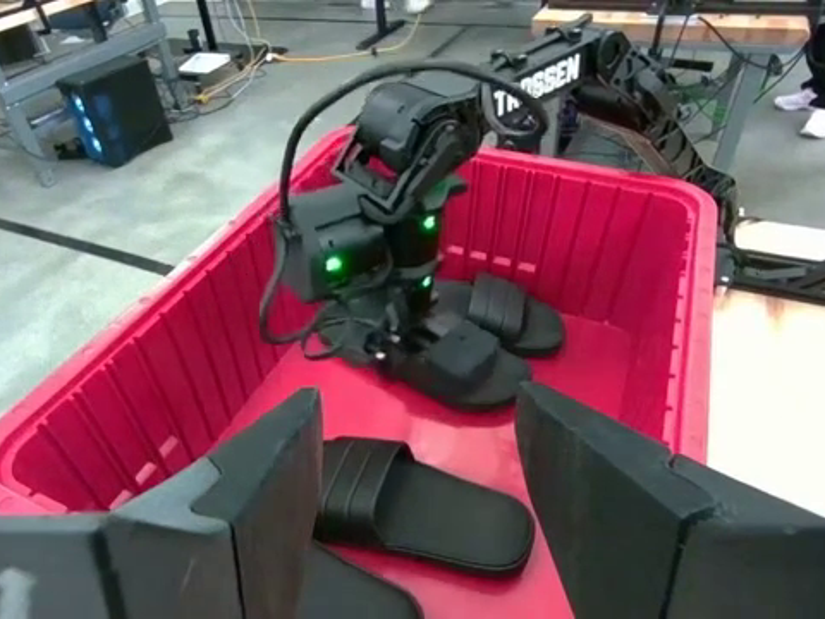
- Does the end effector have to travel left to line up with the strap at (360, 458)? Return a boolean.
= True
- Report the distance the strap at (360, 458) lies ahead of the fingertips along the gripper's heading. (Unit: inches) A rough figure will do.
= 14
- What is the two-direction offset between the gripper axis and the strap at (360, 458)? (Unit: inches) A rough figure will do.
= 1 left / 10 down
